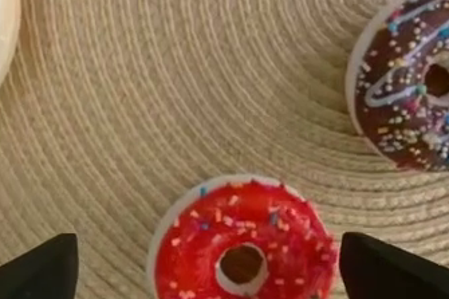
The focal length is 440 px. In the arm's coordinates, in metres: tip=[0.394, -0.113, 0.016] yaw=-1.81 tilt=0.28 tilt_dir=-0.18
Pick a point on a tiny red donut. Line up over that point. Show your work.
Tiny red donut: at (244, 266)
Spot straight below the gripper: (220, 253)
Error right in the picture: about 0.008 m
Error up in the picture: about -0.006 m
Picture right, in the arm's axes = (cos(yaw), sin(yaw)) = (cos(-1.81), sin(-1.81)) = (-0.237, -0.972)
Picture up, in the arm's axes = (-sin(yaw), cos(yaw)) = (0.972, -0.237)
Move = error right * picture right + error up * picture up = 0.008 * (-0.237, -0.972) + (-0.006) * (0.972, -0.237) = (-0.008, -0.006) m
Goal = tip + move = (0.394, -0.113) + (-0.008, -0.006) = (0.386, -0.119) m
Distance to move = sqrt((-0.008)^2 + (-0.006)^2) = 0.010 m
Lined up before the move (within 0.02 m)? 0.010 < 0.02, so yes
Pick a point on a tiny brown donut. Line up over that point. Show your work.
Tiny brown donut: at (445, 75)
Spot straight below the gripper: (220, 253)
Error right in the picture: about 0.061 m
Error up in the picture: about 0.048 m
Picture right, in the arm's axes = (cos(yaw), sin(yaw)) = (cos(-1.81), sin(-1.81)) = (-0.237, -0.972)
Picture up, in the arm's axes = (-sin(yaw), cos(yaw)) = (0.972, -0.237)
Move = error right * picture right + error up * picture up = 0.061 * (-0.237, -0.972) + 0.048 * (0.972, -0.237) = (0.032, -0.071) m
Goal = tip + move = (0.394, -0.113) + (0.032, -0.071) = (0.426, -0.184) m
Distance to move = sqrt(0.032^2 + (-0.071)^2) = 0.078 m
Lined up before the move (within 0.02 m)? 0.078 >= 0.02, so no
